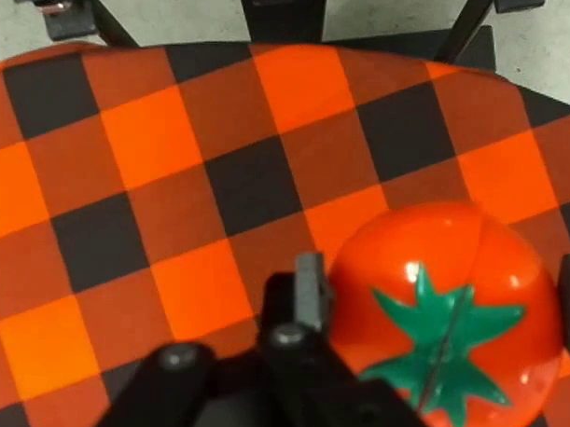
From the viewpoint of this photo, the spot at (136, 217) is 356 millimetres away.
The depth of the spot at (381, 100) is 353 millimetres.
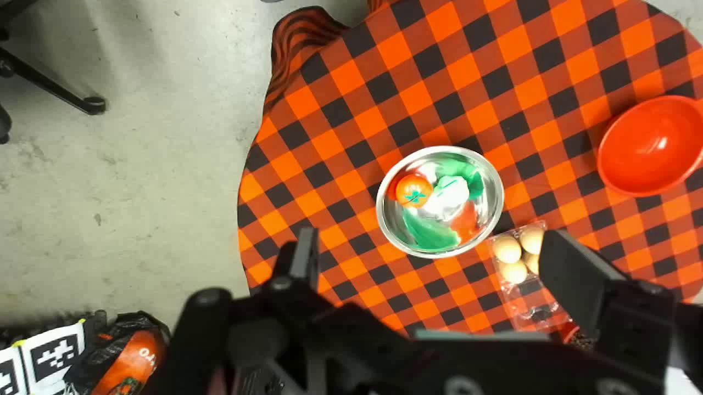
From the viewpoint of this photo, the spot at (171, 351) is 89 millimetres away.
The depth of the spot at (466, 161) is 638 millimetres.
